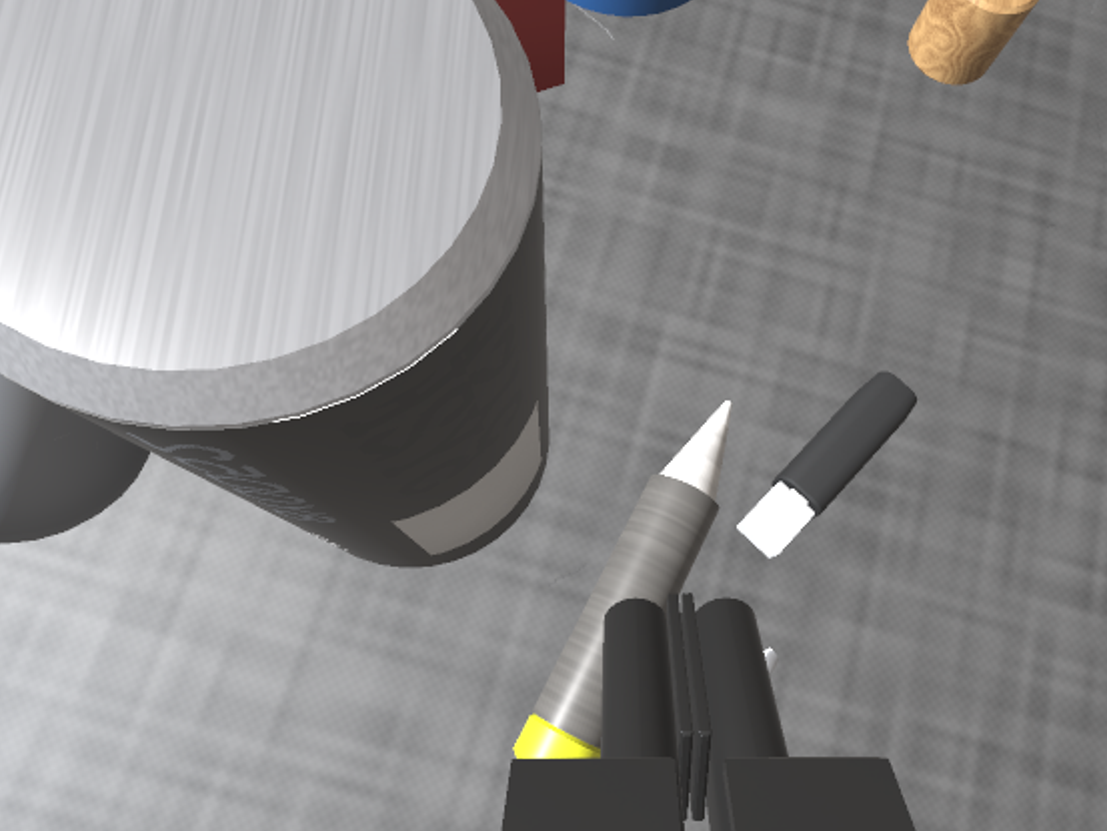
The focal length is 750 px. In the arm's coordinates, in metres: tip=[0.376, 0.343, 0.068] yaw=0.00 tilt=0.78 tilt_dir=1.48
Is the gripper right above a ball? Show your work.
Ball: pixel (39, 463)
Where the gripper would land if lowered vertically: (647, 640)
Offset right in the image ≈ -0.119 m
Offset up in the image ≈ 0.032 m
Image right, in the arm's axes = (cos(yaw), sin(yaw)) = (cos(0.00), sin(0.00)) = (1.000, 0.000)
Image up, in the arm's axes = (-sin(yaw), cos(yaw)) = (0.000, 1.000)
Move = offset right · image right + offset up · image up = -0.119 · (1.000, 0.000) + 0.032 · (0.000, 1.000) = (-0.119, 0.032) m
Target = tip + move = (0.376, 0.343) + (-0.119, 0.032) = (0.257, 0.375) m
Length of the move = √((-0.119)² + 0.032²) = 0.123 m
Lined up (within 0.02 m)? 0.123 ≥ 0.02, so no
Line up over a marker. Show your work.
Marker: pixel (631, 573)
Where the gripper would land if lowered vertically: (647, 640)
Offset right in the image ≈ -0.003 m
Offset up in the image ≈ 0.014 m
Image right, in the arm's axes = (cos(yaw), sin(yaw)) = (cos(0.00), sin(0.00)) = (1.000, 0.000)
Image up, in the arm's axes = (-sin(yaw), cos(yaw)) = (0.000, 1.000)
Move = offset right · image right + offset up · image up = -0.003 · (1.000, 0.000) + 0.014 · (0.000, 1.000) = (-0.003, 0.014) m
Target = tip + move = (0.376, 0.343) + (-0.003, 0.014) = (0.373, 0.357) m
Length of the move = √((-0.003)² + 0.014²) = 0.014 m
Lined up to begin with (within 0.02 m)? 0.014 < 0.02, so yes
